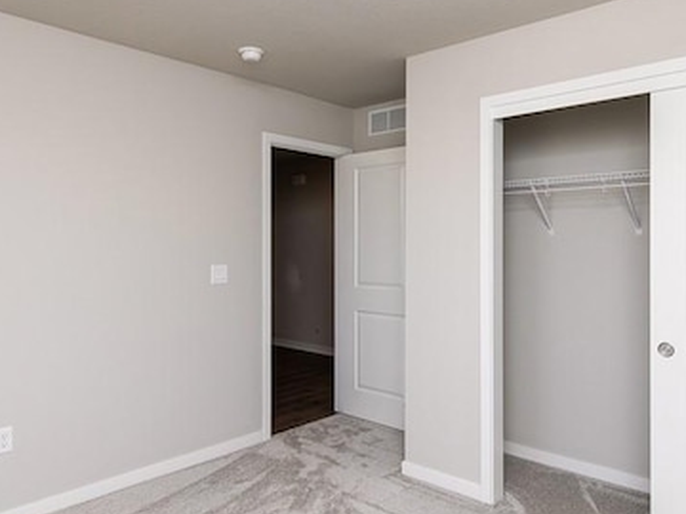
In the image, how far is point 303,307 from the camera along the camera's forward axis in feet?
24.5

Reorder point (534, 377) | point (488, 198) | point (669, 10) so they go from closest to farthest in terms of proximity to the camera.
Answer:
point (669, 10) → point (488, 198) → point (534, 377)

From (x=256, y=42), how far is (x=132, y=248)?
132 cm

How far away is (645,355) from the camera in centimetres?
314

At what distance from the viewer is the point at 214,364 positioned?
3695 mm

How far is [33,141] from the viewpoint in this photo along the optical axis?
9.46 feet

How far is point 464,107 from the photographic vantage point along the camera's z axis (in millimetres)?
3075

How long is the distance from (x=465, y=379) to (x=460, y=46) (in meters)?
1.78

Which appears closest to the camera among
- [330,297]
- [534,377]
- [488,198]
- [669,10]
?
[669,10]

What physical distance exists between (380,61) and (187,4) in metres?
1.19

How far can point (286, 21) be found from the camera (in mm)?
2788

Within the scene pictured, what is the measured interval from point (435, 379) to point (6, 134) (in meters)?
2.51

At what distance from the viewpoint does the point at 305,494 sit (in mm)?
3110

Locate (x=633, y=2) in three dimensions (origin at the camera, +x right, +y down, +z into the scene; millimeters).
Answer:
(1260, -1102, 2481)

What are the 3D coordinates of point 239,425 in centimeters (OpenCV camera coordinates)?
(-67, 109, 383)

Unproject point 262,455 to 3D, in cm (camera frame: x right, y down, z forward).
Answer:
(-50, 124, 369)

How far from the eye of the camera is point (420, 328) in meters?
3.33

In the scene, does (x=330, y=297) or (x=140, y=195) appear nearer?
(x=140, y=195)

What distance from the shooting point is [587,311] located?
3.37 metres

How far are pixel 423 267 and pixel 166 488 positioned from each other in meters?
1.85

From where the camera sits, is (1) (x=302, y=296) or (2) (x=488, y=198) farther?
(1) (x=302, y=296)

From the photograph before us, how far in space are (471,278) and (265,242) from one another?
4.94 feet

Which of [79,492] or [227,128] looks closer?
[79,492]
